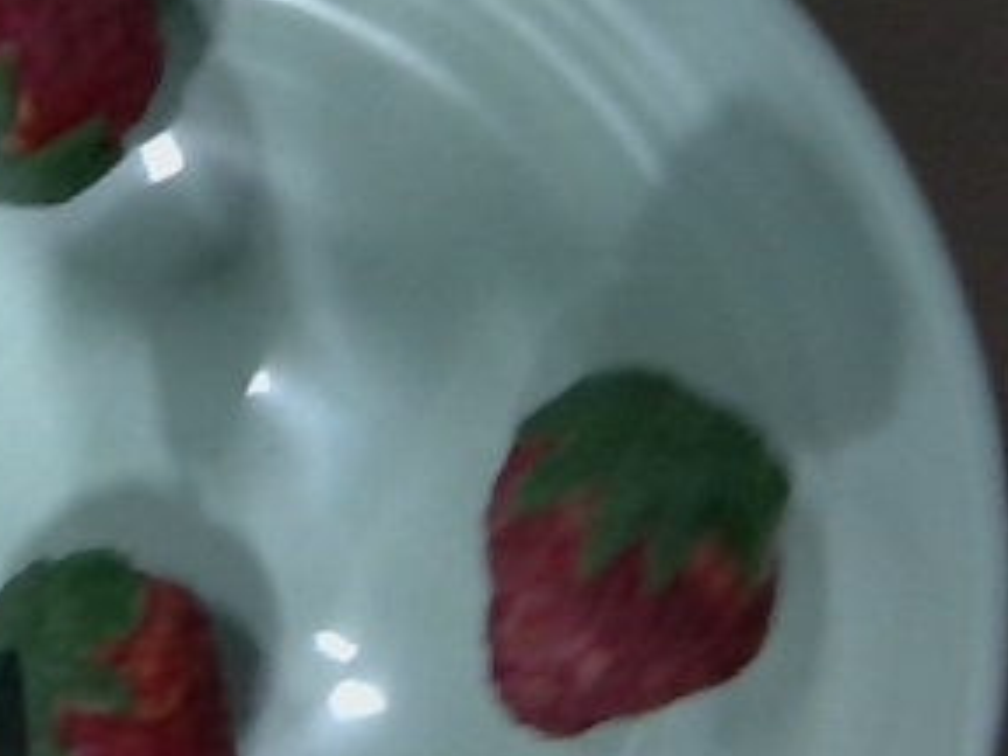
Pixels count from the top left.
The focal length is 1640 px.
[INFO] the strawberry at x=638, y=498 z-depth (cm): 16.9
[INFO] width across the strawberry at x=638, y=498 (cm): 3.0
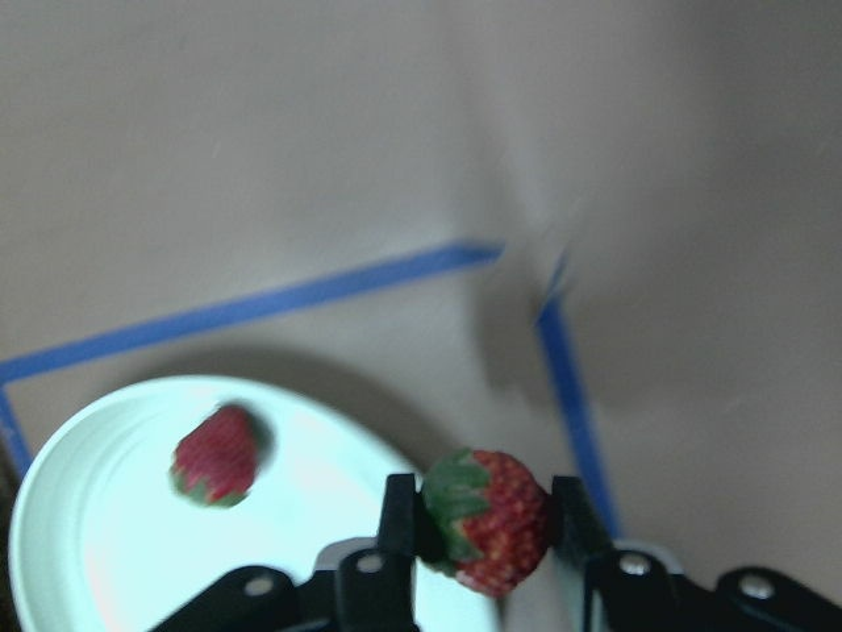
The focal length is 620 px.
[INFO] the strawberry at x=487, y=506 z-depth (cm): 14.2
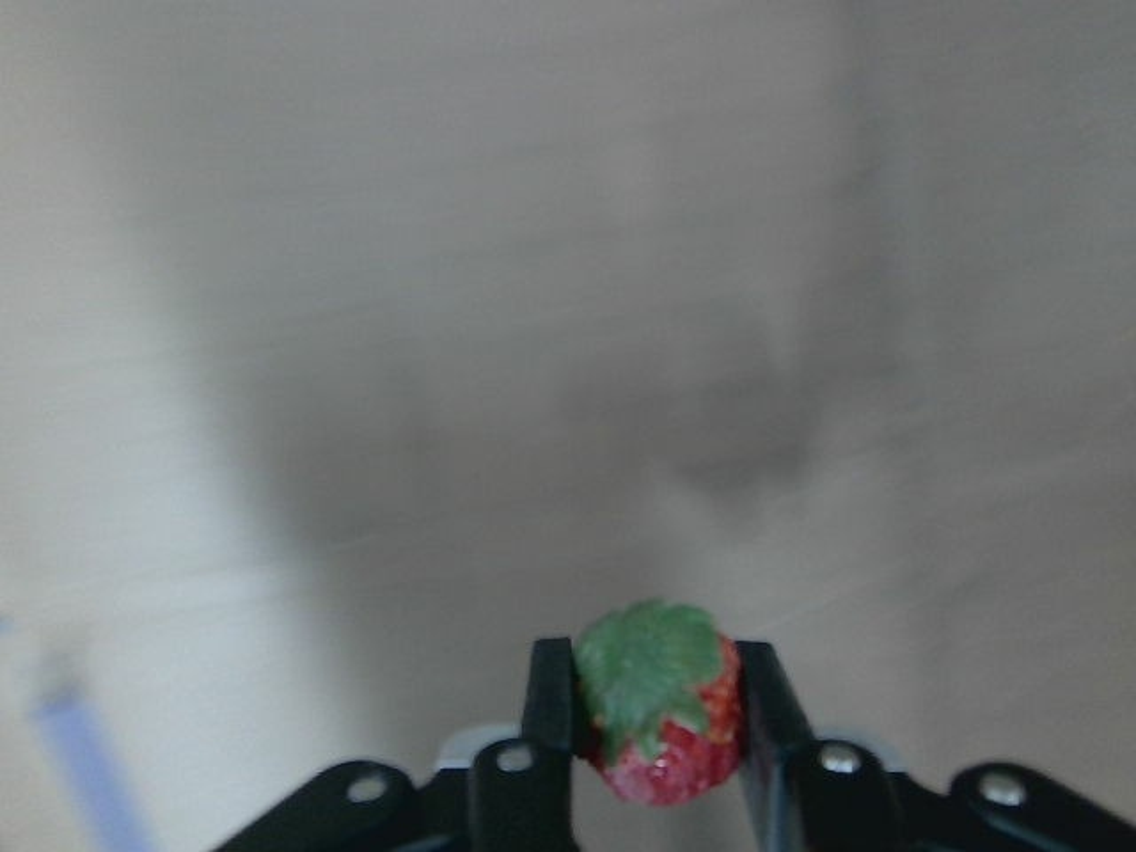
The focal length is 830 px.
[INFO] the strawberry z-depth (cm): 13.9
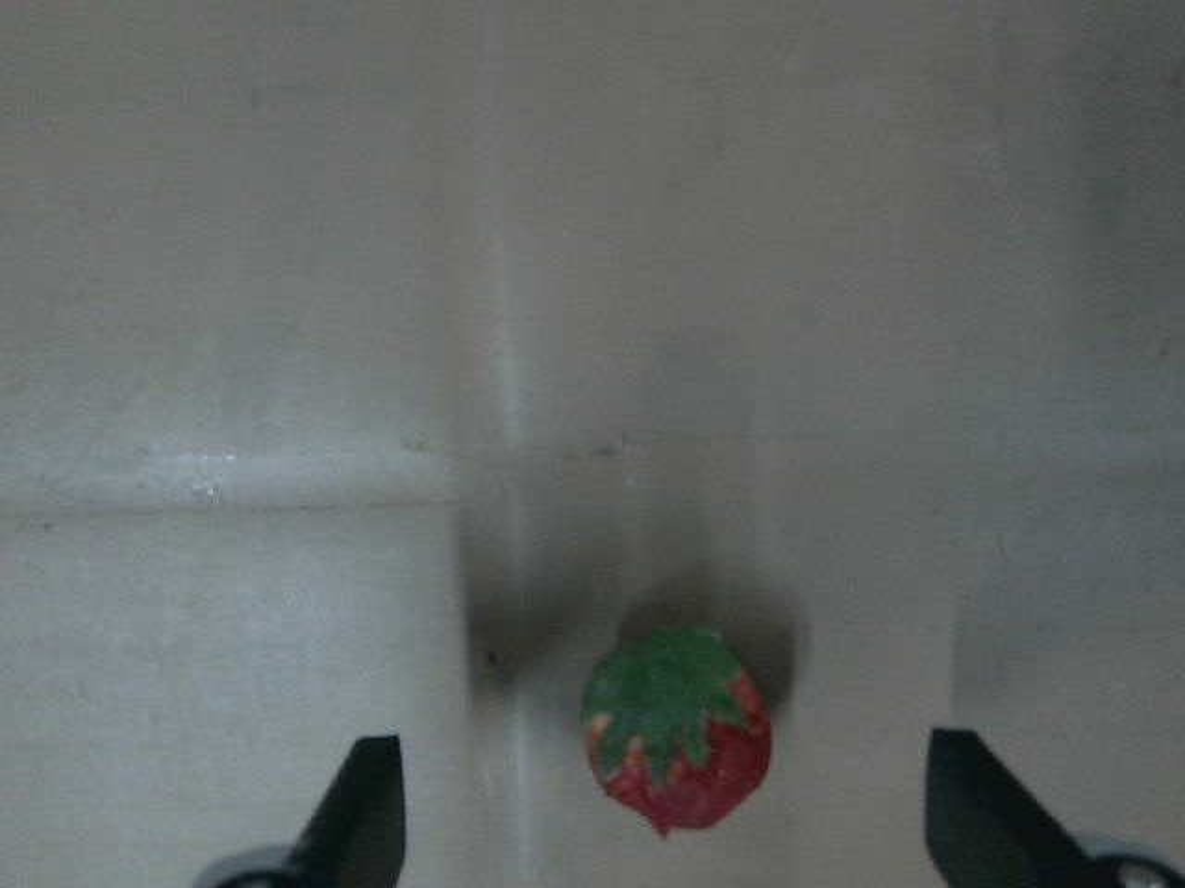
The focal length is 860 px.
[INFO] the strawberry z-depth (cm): 13.9
